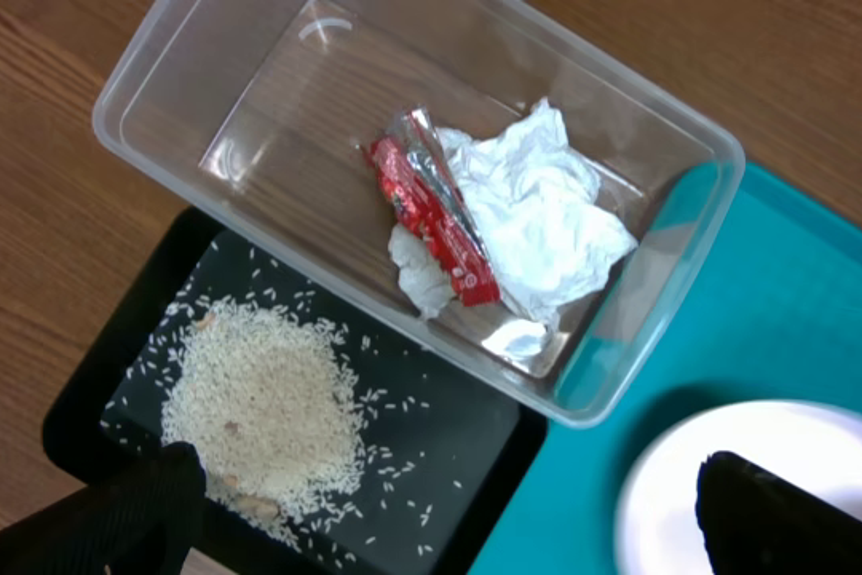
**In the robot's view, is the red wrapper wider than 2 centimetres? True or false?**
true

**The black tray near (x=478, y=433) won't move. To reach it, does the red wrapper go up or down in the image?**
down

